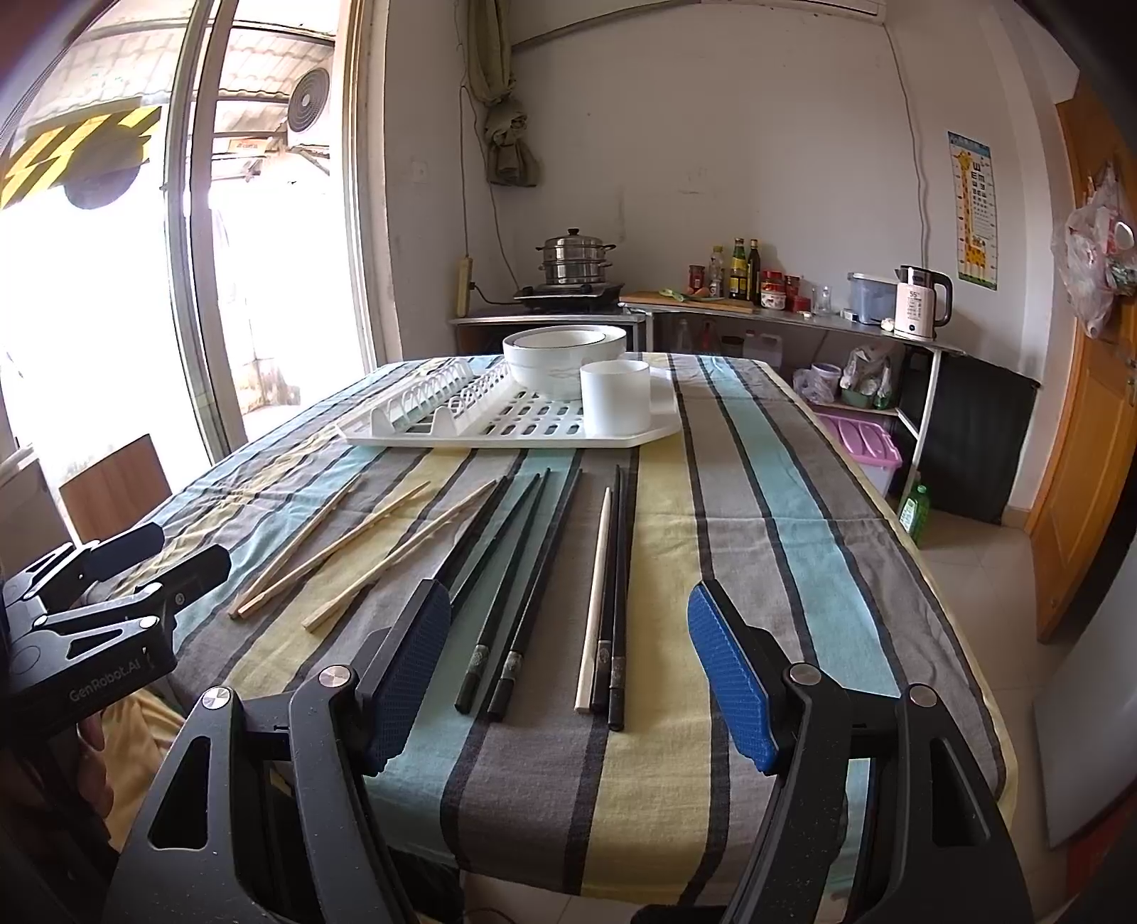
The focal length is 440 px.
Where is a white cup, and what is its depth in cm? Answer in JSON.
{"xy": [613, 386], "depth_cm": 38.8}
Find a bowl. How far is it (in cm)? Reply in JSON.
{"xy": [546, 357], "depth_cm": 47.5}
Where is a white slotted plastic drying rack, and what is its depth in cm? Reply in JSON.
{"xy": [491, 418], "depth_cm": 48.4}
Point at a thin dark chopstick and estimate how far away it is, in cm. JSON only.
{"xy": [475, 669], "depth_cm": 19.4}
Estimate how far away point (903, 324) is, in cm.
101.2
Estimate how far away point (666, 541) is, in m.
0.28
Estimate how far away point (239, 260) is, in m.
2.01
